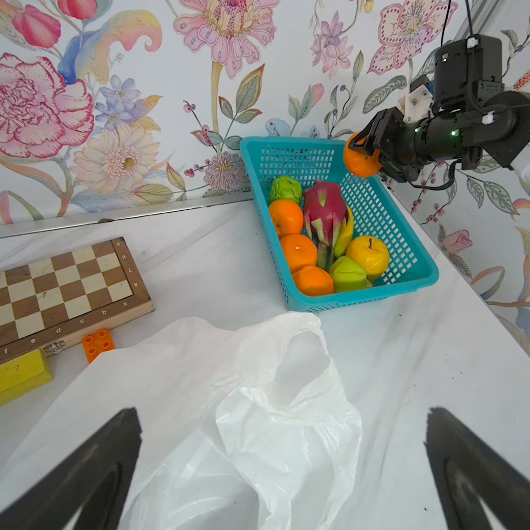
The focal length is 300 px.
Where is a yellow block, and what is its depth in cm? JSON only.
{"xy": [13, 379], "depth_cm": 32.7}
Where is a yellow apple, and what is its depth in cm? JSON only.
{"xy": [368, 256], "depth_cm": 51.5}
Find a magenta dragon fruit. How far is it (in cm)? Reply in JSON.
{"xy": [324, 211], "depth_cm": 54.7}
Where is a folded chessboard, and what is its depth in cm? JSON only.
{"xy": [24, 312], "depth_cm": 36.9}
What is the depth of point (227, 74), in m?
0.48
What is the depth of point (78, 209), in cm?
52.6
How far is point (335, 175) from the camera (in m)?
0.68
